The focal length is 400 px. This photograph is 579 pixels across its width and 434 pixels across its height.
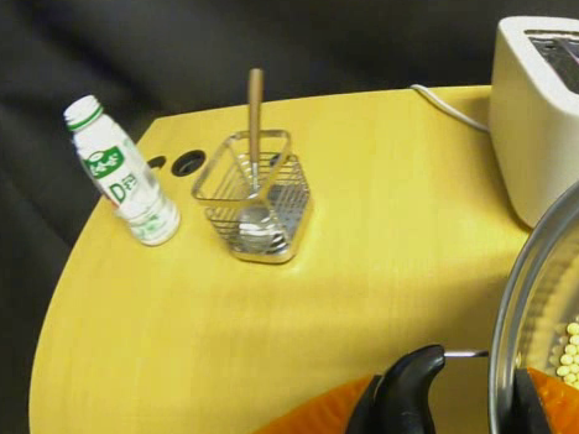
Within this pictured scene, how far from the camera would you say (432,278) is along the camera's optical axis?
34.0 centimetres

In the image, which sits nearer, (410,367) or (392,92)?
(410,367)

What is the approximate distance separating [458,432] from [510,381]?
0.174 meters

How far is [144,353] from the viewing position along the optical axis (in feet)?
1.206

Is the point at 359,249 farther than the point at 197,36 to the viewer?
No

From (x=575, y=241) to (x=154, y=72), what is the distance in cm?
73.4

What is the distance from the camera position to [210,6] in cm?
58.7

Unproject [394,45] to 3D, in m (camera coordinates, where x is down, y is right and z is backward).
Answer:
(-0.332, 0.156, -0.609)

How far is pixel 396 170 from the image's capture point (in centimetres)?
45.1

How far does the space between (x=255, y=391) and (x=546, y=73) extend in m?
0.383

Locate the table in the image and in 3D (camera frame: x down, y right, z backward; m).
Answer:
(349,263), at (0.051, 0.056, -0.380)

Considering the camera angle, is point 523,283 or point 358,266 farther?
point 358,266

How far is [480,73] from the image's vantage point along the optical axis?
615 mm

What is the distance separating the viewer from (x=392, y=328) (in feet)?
1.047

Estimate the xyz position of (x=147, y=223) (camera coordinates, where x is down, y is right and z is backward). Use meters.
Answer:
(0.010, -0.169, -0.446)

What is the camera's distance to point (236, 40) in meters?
0.638

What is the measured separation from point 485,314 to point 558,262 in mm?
172

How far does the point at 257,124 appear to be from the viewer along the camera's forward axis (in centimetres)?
39.4
